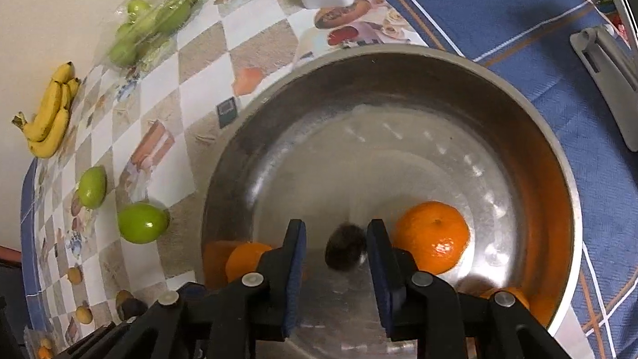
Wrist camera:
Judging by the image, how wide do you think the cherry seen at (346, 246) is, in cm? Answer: Around 2.4 centimeters
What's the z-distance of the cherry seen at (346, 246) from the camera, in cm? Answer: Around 16.8 centimeters
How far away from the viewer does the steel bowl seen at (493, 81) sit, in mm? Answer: Around 137 millimeters
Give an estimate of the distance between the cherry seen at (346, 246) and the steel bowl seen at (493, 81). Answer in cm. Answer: Around 13.4 centimeters
